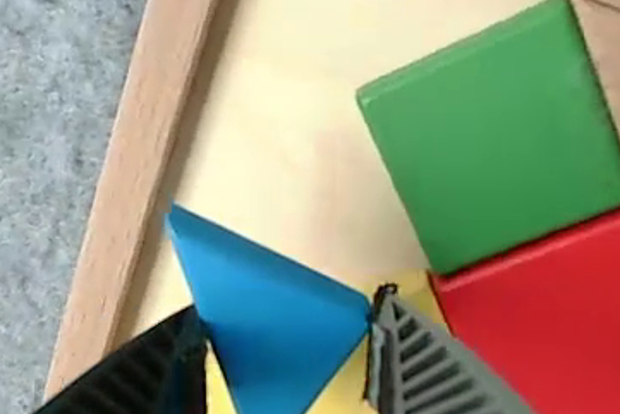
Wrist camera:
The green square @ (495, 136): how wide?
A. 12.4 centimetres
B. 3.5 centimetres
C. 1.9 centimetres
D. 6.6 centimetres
B.
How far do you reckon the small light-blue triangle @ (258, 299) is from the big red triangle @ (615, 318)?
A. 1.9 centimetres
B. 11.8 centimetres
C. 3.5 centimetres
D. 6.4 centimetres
D.
